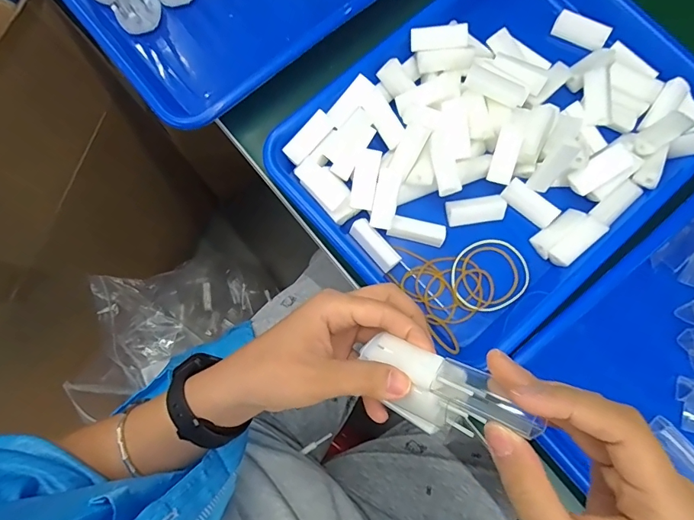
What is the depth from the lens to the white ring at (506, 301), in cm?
34.7
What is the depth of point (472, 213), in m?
0.348
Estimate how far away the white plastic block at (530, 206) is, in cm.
35.0
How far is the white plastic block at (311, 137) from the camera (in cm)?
34.7
